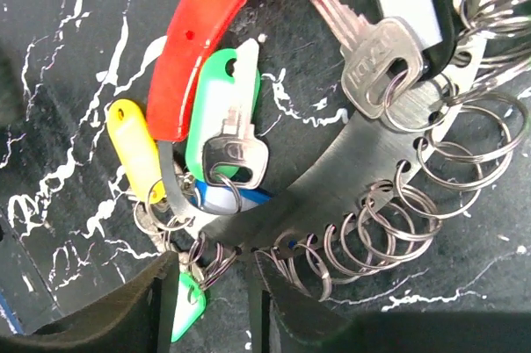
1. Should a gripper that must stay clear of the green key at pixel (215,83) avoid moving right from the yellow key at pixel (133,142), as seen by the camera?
Yes
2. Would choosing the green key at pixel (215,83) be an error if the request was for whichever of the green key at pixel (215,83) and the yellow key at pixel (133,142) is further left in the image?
Yes
